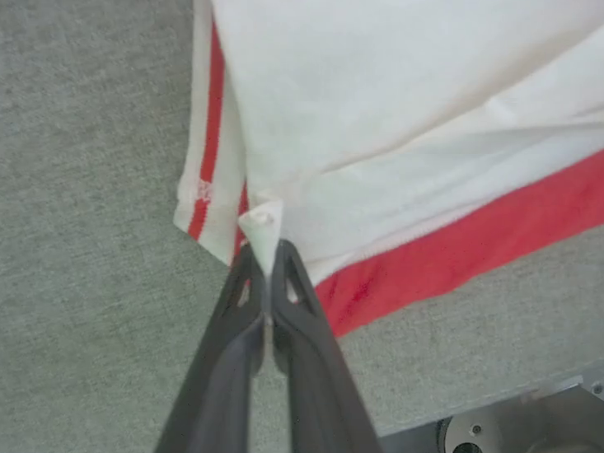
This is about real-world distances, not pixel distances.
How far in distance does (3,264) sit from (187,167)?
0.196 ft

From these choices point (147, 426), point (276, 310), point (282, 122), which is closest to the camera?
point (276, 310)

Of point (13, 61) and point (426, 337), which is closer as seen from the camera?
point (13, 61)

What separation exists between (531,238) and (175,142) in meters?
0.10

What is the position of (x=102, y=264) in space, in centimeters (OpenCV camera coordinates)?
(-5.7, 1.1, 10.8)

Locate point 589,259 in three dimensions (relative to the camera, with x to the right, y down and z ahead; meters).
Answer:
(0.087, 0.010, 0.131)

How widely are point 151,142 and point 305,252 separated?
0.05 meters

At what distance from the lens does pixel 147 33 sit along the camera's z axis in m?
0.10

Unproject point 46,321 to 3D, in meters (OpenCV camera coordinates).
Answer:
(-0.075, 0.028, 0.109)

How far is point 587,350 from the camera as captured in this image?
5.53 inches

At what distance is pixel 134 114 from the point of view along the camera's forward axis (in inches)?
3.95

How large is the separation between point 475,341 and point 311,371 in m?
0.09

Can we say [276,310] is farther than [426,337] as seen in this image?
No

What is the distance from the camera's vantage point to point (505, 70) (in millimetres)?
108

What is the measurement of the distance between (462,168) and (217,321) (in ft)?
0.24

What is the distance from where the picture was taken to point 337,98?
0.10m

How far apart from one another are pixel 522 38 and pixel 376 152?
47 millimetres

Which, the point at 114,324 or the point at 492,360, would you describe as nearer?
the point at 114,324

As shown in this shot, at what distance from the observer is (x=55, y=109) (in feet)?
0.32

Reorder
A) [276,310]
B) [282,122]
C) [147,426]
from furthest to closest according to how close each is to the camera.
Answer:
[147,426] > [282,122] > [276,310]

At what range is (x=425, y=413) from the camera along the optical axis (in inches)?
5.54

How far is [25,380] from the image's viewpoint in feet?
0.37

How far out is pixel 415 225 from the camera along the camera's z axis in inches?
4.50
